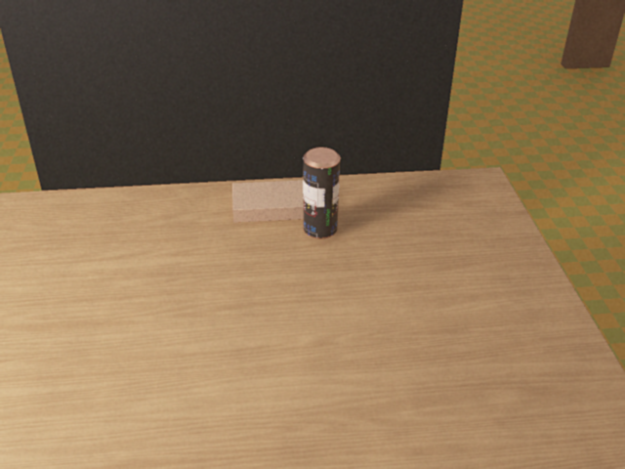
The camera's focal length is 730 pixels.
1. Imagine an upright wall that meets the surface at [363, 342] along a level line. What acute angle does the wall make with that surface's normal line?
0 deg.
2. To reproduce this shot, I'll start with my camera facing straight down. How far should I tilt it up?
53 deg.
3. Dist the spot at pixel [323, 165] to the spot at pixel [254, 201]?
165 millimeters.
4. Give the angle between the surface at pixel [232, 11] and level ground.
90 deg.
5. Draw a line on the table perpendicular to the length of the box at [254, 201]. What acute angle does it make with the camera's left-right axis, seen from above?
84 deg.
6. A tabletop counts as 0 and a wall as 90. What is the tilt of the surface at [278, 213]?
89 deg.
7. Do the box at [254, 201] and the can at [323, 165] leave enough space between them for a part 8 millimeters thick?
No.
